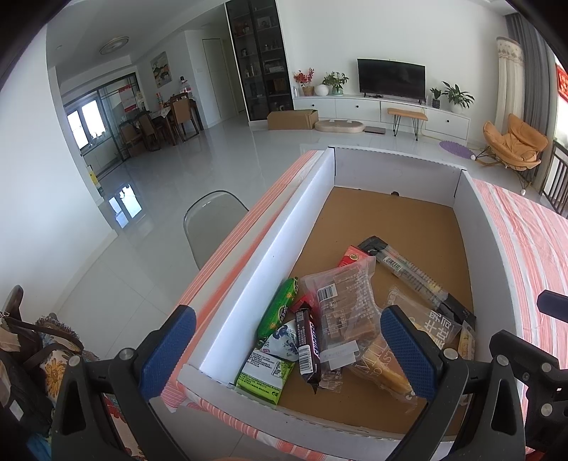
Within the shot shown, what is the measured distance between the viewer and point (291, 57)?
2154 millimetres

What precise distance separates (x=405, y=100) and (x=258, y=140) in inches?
77.42

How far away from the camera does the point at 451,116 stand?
5.600ft

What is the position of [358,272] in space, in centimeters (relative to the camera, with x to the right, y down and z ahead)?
(8.7, 3.5, 25.4)

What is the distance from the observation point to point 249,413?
12.2 cm

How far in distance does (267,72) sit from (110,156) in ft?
11.78

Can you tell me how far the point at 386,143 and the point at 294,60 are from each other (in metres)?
1.71

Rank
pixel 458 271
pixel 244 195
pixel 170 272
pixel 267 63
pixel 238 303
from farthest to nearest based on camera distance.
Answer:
pixel 267 63 > pixel 244 195 > pixel 170 272 > pixel 458 271 > pixel 238 303

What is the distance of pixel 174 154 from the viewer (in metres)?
2.84

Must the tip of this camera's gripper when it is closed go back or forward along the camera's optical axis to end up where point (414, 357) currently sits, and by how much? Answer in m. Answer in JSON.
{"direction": "back", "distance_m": 0.061}

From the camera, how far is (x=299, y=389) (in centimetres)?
20.6

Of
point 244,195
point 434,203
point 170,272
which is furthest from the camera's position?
point 244,195

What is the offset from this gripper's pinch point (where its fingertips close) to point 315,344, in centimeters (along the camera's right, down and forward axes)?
(3.0, 7.3, 8.4)

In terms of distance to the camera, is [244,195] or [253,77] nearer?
[244,195]

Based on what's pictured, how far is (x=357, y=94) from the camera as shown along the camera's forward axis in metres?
2.25

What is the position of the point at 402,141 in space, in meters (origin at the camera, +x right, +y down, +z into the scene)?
(1.272, -1.128, 1.973)

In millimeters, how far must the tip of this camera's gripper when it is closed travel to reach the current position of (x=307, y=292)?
156

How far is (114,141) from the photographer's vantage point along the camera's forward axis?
3148 millimetres

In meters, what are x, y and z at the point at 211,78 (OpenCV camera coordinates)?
(-1.434, -3.153, 3.094)

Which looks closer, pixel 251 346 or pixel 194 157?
pixel 251 346

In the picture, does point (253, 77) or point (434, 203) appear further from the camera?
point (253, 77)

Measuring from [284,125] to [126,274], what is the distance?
244.7cm

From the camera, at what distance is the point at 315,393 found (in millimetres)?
185

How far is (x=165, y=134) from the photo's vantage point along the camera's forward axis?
3.11m

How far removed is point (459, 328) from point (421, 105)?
279.5 cm

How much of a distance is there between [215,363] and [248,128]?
3452mm

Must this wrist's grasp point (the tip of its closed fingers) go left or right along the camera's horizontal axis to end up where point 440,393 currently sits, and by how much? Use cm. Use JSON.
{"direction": "right", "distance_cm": 4.9}
